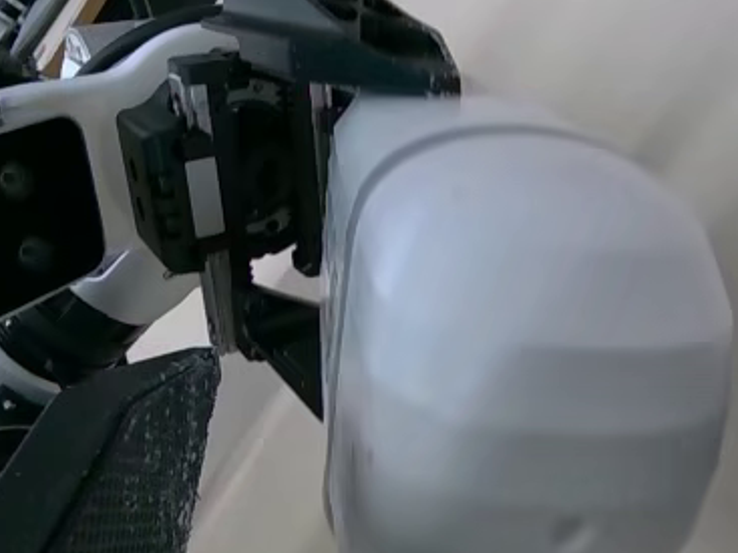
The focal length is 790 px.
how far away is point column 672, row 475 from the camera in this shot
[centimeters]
Approximately 8.5 centimeters.
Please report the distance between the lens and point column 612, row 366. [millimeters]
About 81 millimeters.
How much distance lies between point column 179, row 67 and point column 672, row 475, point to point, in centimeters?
Roughly 13.9 centimeters in a straight line.
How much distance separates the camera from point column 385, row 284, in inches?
Depth: 3.4 inches.
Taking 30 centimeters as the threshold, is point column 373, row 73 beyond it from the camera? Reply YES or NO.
NO.
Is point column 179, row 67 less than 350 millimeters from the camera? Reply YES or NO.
YES.
